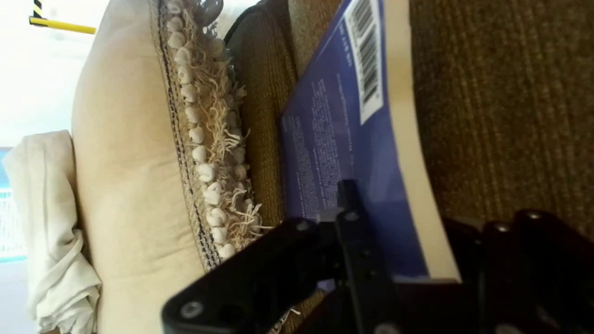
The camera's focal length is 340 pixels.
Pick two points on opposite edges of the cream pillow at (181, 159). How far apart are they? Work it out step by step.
Physical span ≈ 16.1 cm
Edge pixels: (77, 173), (244, 152)
Span in the image = √((244 - 77)² + (173 - 152)²) = 168 px
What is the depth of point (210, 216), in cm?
29.4
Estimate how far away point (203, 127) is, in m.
0.313
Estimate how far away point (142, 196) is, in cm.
29.5
